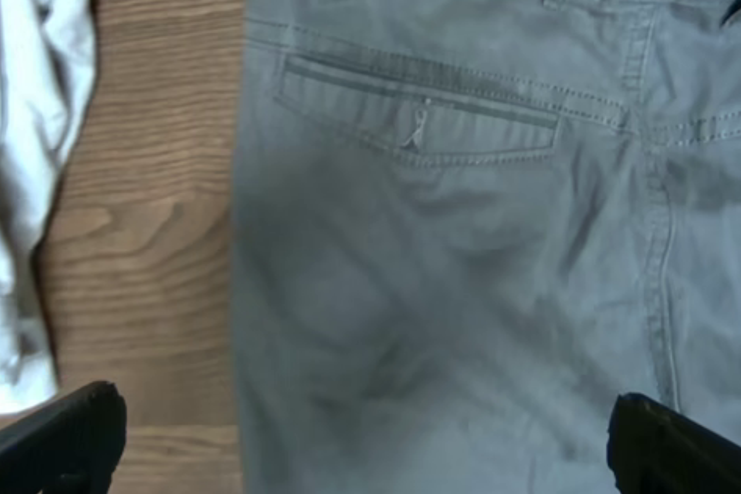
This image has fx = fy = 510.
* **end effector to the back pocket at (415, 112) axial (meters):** 0.177
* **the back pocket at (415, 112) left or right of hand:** right
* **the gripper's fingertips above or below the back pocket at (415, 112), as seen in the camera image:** below
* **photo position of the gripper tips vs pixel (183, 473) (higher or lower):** higher
